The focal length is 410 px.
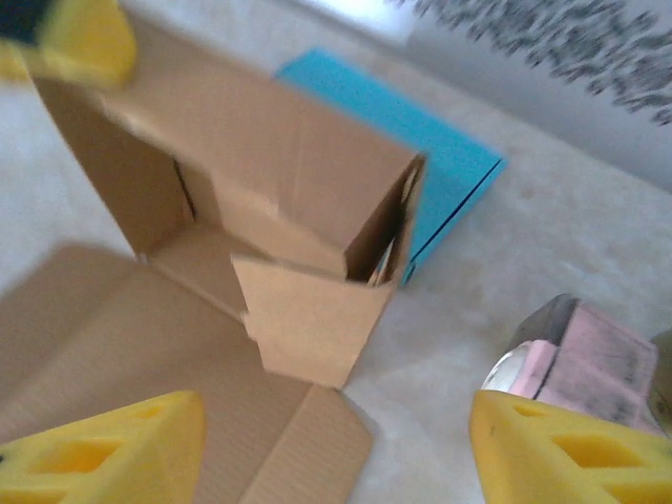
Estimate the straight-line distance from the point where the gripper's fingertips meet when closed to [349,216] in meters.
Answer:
0.063

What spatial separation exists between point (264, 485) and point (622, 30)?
41.5cm

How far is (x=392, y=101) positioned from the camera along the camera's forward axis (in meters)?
0.341

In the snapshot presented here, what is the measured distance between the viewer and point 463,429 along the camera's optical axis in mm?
245

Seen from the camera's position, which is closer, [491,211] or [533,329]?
[533,329]

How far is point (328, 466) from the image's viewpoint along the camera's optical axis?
0.752ft

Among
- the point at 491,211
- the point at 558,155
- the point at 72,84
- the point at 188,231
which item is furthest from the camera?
the point at 558,155

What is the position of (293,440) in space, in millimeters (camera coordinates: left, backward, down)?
(24, -234, 105)

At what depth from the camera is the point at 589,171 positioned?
36.5cm

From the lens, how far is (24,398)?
23.3 centimetres

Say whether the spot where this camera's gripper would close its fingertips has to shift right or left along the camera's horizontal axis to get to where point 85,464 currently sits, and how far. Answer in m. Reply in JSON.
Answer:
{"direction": "left", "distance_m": 0.045}

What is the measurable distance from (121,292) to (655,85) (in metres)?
0.440

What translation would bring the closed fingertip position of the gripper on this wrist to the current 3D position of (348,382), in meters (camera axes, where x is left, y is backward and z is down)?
(-0.007, -0.160, 0.042)

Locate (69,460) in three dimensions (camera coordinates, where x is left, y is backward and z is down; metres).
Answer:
(0.045, -0.070, 0.035)

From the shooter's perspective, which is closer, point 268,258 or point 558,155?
point 268,258

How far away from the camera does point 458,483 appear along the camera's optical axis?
23.0 cm

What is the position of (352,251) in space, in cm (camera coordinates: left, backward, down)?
(-0.5, -13.6, -0.2)

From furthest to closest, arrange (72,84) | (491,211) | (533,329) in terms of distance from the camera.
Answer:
1. (491,211)
2. (533,329)
3. (72,84)

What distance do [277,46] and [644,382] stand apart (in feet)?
1.346

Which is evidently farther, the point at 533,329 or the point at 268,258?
the point at 268,258

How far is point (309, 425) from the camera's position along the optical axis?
23.9cm

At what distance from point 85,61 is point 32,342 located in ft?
0.645

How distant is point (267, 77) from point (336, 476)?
204 mm

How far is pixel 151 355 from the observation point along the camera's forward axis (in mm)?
252

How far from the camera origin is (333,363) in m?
0.204

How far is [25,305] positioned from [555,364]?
1.037 ft

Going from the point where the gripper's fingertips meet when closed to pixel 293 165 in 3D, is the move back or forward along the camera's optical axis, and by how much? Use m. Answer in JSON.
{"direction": "forward", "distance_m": 0.047}
